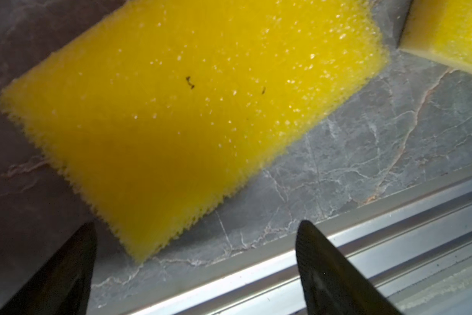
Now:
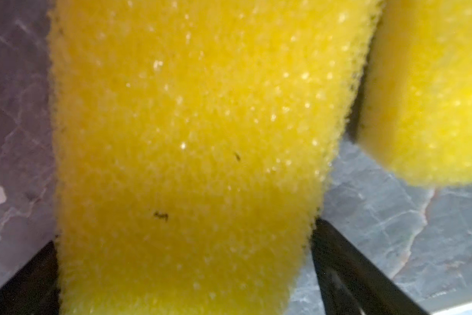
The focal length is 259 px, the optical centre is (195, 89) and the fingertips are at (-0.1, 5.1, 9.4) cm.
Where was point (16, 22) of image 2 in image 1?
out of view
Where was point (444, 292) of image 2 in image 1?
[414, 184]
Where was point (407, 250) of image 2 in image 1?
[404, 144]
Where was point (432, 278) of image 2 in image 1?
[410, 172]
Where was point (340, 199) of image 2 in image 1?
[379, 91]
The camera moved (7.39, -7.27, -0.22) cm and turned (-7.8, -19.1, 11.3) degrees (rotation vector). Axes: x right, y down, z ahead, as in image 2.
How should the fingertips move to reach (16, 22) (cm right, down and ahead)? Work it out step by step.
Match in image 1: out of view, so can't triangulate
Depth by eye ~ 7.6 cm
Right of the camera ~ -5.2 cm
Down from the camera ~ -1.8 cm
Offset = (right, down, depth) - fingertips = (-5.2, -1.8, 7.6) - (-0.1, 5.1, 9.4) = (-5.1, -6.9, -1.8) cm
Between the fingers? no
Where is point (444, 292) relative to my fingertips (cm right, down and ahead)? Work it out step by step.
Match in image 1: (414, 184)
Lens distortion: small
Corrected for the turn = (414, 184) rotated by (7.8, 19.1, -11.3) degrees = (637, 107)
Shift in x = 637 - 444 = 193 px
Pixels from centre = 637 - 195 = 442 px
Depth = (focal length * move right - pixels from centre * move ahead) / shift = (259 * 7.39 - 442 * (-0.22)) / 193 = (1914.01 - (-97.24)) / 193 = 2011.25 / 193 = 10.4 cm
Right of the camera ~ 10.0 cm
Down from the camera ~ 7.6 cm
Offset = (right, down, depth) - fingertips = (10.0, 7.6, 10.4) - (-0.1, 5.1, 9.4) = (10.1, 2.5, 1.0) cm
Between the fingers? no
